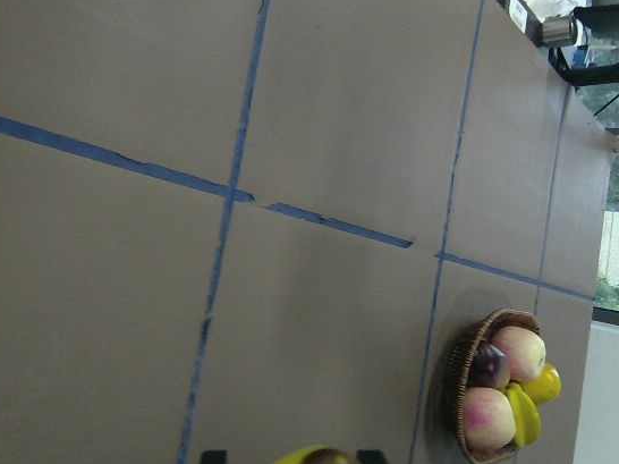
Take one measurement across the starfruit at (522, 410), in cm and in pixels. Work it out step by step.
Actual size ≈ 9.3 cm
Edges: (517, 383), (530, 443)
Apparent size = √((530 - 517)² + (443 - 383)²) = 61 px
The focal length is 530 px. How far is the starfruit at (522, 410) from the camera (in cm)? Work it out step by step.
Distance = focal length × actual size / apparent size = 530 × 9.3 / 61 = 80.8 cm
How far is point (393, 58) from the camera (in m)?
0.62
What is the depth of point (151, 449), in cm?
41.4
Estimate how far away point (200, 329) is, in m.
0.44
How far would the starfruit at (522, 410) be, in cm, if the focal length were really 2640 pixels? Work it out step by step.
Distance = focal length × actual size / apparent size = 2640 × 9.3 / 61 = 402.5 cm
